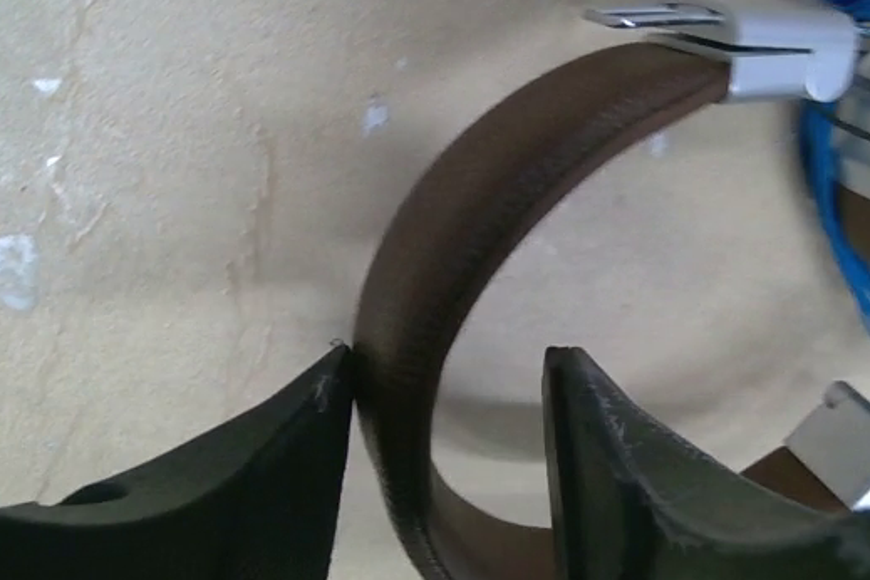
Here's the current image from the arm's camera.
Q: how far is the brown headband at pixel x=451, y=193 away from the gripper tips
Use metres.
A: Approximately 0.046 m.
